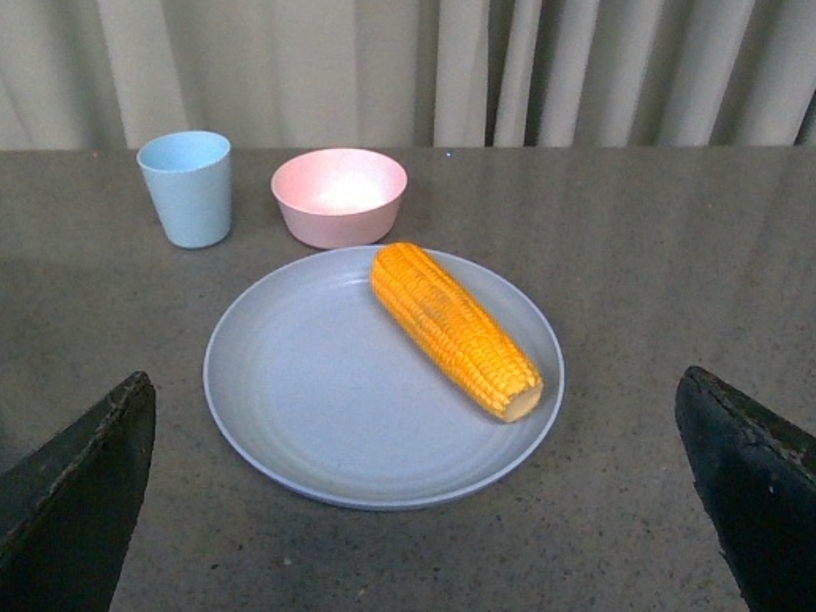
A gripper closing on the light blue cup near (205, 205) needs an opening of about 6.8cm.
The z-distance from the camera to the plate near (324, 395) is 40.6cm.
Physically, the light blue cup near (205, 205) is about 10.5cm in length.
In reality, the corn near (433, 308) is 4.6cm wide.
As for the pink bowl near (338, 194) and the corn near (433, 308), the farther away is the pink bowl.
The light blue cup near (205, 205) appears at a camera distance of 53.5cm.
